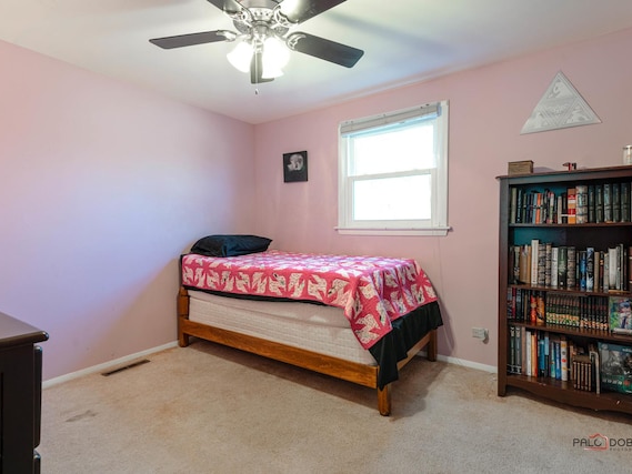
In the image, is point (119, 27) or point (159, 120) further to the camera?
point (159, 120)

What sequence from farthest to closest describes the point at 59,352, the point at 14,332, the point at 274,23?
the point at 59,352
the point at 274,23
the point at 14,332

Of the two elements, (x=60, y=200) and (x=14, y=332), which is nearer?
(x=14, y=332)

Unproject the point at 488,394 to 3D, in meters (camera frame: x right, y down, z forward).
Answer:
(1.14, 1.04, 2.18)

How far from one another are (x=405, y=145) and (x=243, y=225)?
203cm

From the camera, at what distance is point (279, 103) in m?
3.33

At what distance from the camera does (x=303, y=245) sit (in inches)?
144

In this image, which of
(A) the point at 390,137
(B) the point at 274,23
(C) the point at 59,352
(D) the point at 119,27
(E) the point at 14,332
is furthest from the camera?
(A) the point at 390,137

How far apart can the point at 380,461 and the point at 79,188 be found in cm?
273

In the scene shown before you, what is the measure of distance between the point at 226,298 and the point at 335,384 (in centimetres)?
112

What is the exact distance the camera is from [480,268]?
8.42 ft

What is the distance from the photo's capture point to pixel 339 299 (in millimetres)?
2077

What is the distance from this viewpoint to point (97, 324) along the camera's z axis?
8.81 feet

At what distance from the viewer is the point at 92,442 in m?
1.77

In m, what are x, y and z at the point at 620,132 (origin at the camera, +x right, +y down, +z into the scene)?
(1.92, -0.66, 2.06)

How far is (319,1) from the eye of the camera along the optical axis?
1437mm

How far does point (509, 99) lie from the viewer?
242 cm

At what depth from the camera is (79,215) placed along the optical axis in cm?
258

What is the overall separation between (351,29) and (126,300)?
2708mm

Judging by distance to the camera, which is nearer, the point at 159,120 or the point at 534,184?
the point at 534,184

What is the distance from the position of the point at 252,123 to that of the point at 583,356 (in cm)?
374

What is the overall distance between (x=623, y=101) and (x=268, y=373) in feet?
9.93

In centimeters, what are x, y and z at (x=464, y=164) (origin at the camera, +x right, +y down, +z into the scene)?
(118, -57, 262)
